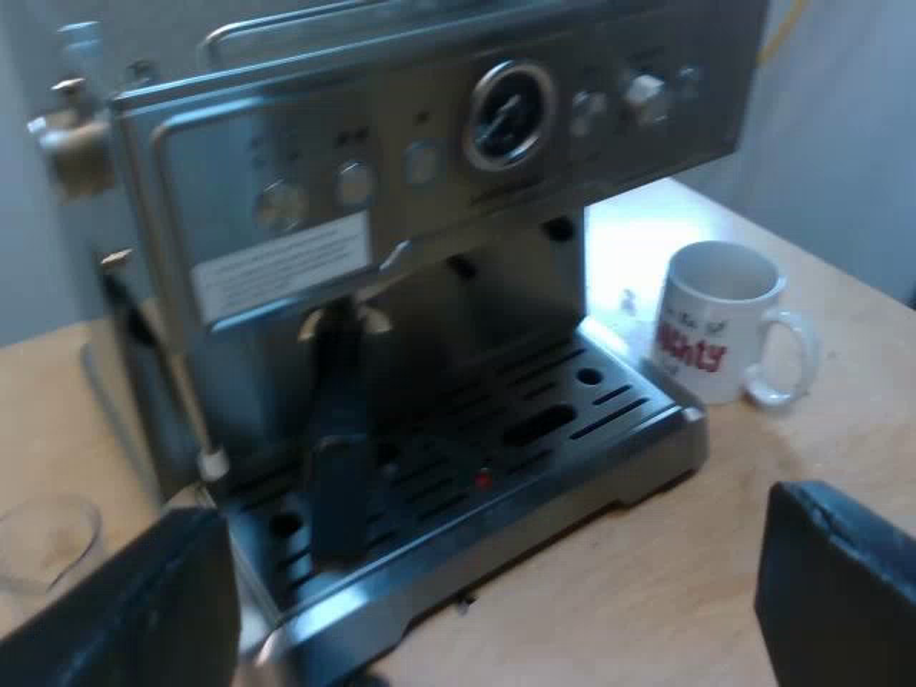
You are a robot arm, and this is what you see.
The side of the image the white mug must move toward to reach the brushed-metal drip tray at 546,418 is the left.
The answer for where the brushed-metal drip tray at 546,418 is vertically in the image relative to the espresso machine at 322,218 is down.
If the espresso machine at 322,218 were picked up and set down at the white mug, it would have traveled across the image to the right.
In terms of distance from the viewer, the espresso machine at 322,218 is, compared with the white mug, closer.
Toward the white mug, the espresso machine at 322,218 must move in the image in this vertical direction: down.
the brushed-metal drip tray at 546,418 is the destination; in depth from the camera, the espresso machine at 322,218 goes farther
